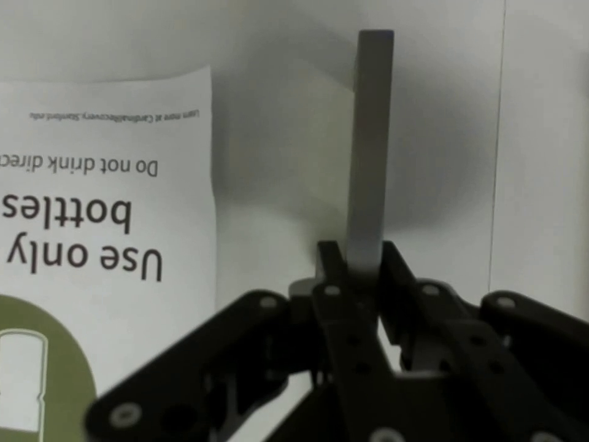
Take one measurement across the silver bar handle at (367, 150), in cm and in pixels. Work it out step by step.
Actual span ~ 1.2 cm
Edges: (351, 150), (388, 152)
Apparent span = sqrt((388 - 351)**2 + (152 - 150)**2) = 37 px
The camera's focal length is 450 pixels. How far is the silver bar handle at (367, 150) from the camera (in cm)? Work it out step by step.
Depth = focal length * actual span / apparent span = 450 * 1.2 / 37 = 14.6 cm
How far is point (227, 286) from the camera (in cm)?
20.1
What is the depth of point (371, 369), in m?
0.09
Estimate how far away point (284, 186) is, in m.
0.20
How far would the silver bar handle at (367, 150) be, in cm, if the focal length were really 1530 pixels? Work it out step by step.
Depth = focal length * actual span / apparent span = 1530 * 1.2 / 37 = 49.6 cm
